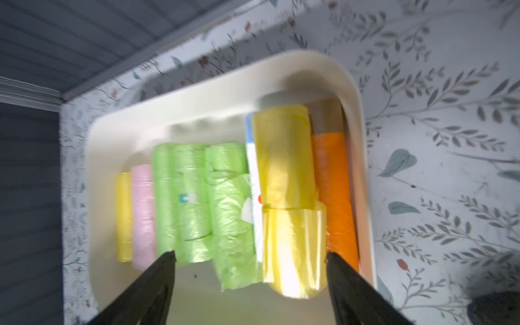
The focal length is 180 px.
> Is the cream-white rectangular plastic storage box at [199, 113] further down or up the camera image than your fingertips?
up
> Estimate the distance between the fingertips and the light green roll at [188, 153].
around 155 mm
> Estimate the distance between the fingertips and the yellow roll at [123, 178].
around 278 mm
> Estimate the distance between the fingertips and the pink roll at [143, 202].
around 224 mm
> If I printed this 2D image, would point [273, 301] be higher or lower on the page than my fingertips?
lower
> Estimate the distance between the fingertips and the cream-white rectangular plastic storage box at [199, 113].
around 189 mm
